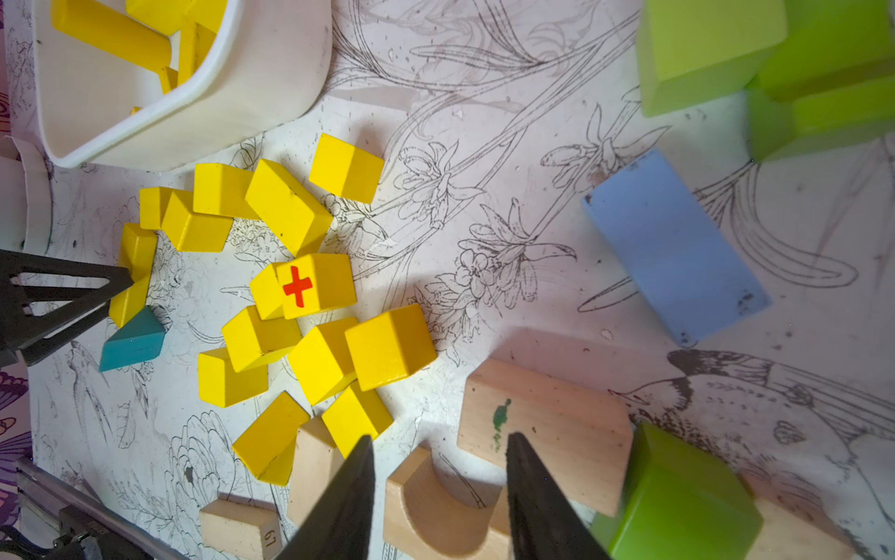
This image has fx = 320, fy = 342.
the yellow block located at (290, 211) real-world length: 6.2 centimeters
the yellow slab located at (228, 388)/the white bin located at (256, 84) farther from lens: the yellow slab
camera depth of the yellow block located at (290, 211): 19.1 centimeters
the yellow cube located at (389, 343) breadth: 3.9 centimeters
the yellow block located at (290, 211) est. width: 3.3 centimeters
